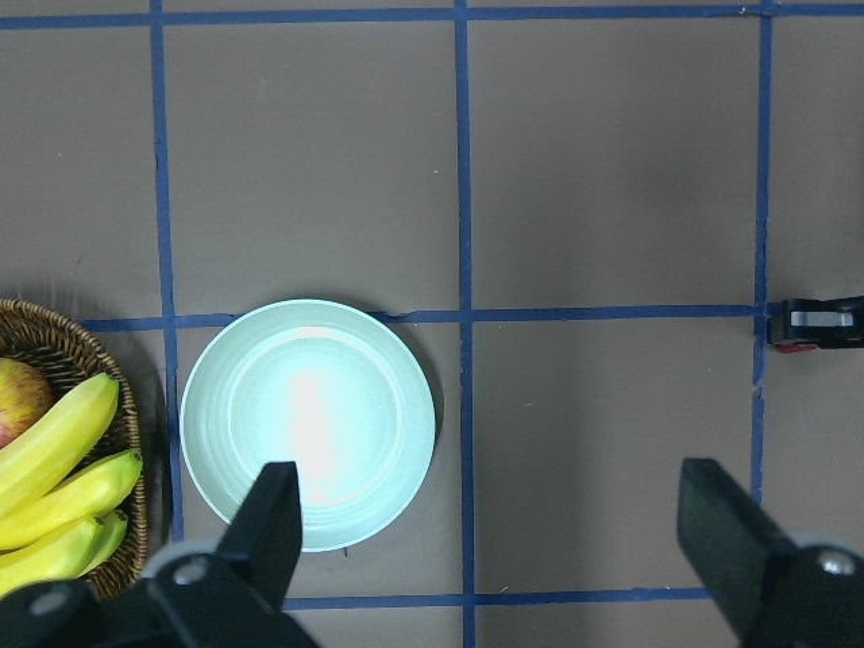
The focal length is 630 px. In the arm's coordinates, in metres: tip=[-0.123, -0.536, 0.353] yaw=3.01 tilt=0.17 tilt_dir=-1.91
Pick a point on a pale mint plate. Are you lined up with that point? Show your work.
Pale mint plate: pixel (307, 381)
Going straight down, the gripper lands at: (453, 351)
Error right in the image ≈ -0.118 m
Error up in the image ≈ -0.022 m
Image right, in the arm's axes = (cos(yaw), sin(yaw)) = (cos(3.01), sin(3.01)) = (-0.991, 0.131)
Image up, in the arm's axes = (-sin(yaw), cos(yaw)) = (-0.131, -0.991)
Move = error right × image right + error up × image up = -0.118 × (-0.991, 0.131) + (-0.022) × (-0.131, -0.991) = (0.120, 0.006) m
New position = tip + move = (-0.123, -0.536) + (0.120, 0.006) = (-0.003, -0.530) m
Length of the move = √(0.120² + 0.006²) = 0.120 m
Lined up (within 0.02 m)? 0.120 ≥ 0.02, so no
